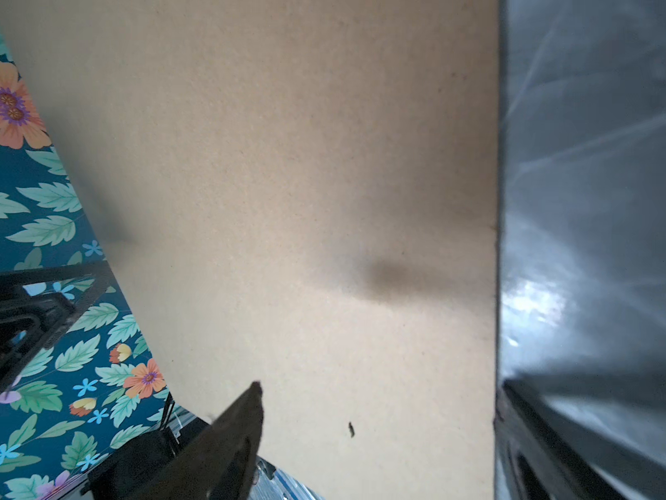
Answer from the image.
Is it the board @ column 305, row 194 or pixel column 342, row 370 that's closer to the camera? The board @ column 305, row 194.
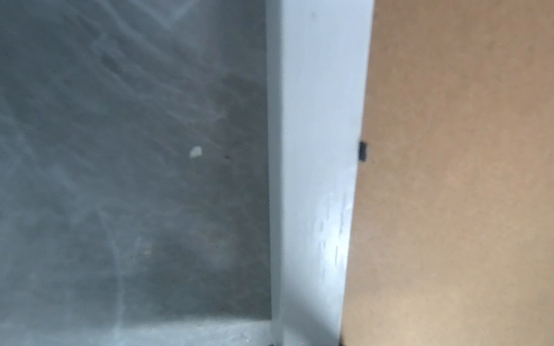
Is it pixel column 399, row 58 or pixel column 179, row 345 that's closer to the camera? Pixel column 399, row 58.
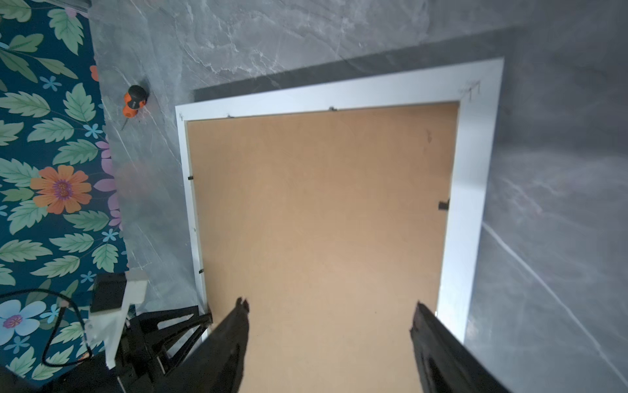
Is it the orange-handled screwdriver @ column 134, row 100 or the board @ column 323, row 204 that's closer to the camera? The board.
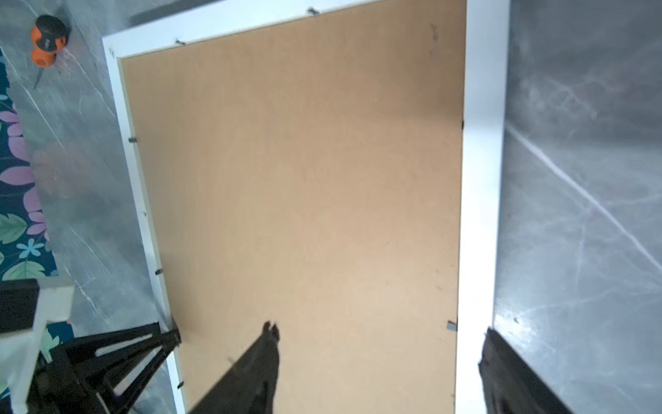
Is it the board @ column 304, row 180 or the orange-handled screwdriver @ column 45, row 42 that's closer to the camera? The board.
